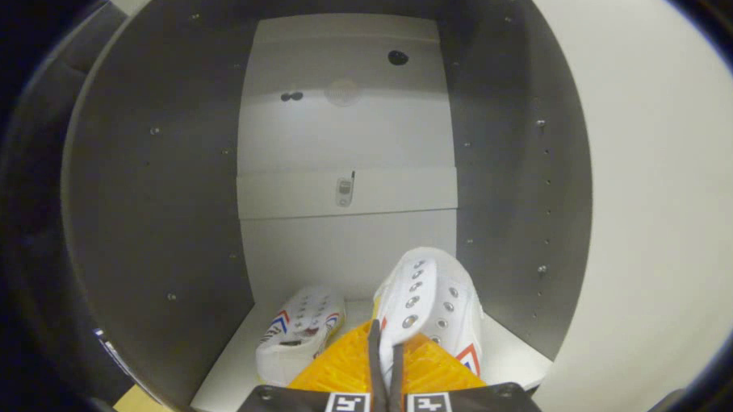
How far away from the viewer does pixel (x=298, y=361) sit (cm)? 15.6 cm from the camera.
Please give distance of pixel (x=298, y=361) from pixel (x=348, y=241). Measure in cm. Straight line: 24.6 cm.
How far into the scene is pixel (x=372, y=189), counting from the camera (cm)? I'd estimate 38.8 cm.
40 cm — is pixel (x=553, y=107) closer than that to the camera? yes
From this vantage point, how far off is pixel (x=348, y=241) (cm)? Looks like 39.1 cm.
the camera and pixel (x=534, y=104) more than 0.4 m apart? no
